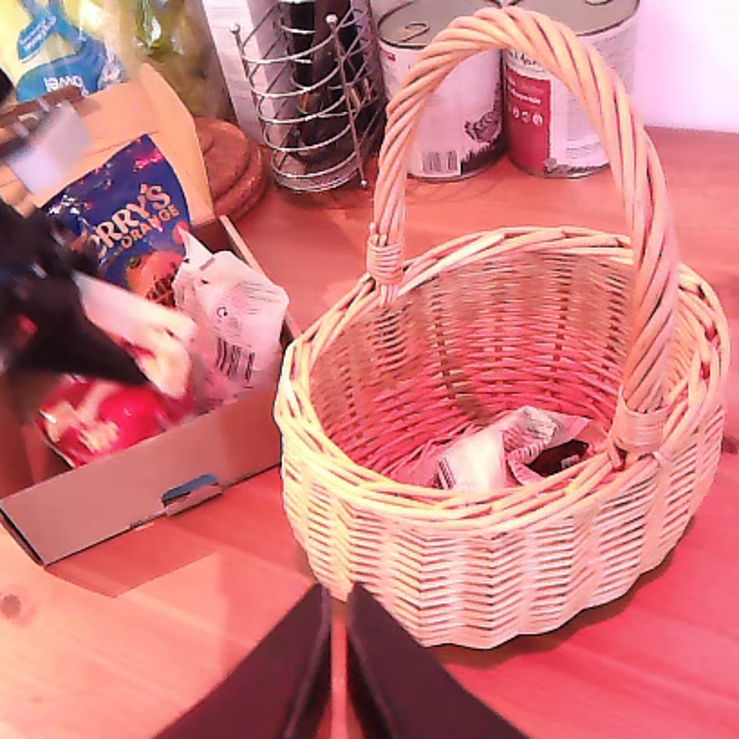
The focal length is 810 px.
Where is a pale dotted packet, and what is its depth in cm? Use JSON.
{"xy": [147, 329], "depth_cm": 45.7}
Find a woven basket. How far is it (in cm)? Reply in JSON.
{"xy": [494, 562], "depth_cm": 34.0}
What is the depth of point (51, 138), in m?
0.420
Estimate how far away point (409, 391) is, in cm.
47.0
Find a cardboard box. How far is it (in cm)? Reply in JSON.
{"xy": [141, 490], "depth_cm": 48.8}
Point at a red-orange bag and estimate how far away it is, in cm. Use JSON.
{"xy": [105, 416], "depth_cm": 49.7}
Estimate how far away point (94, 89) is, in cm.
80.8
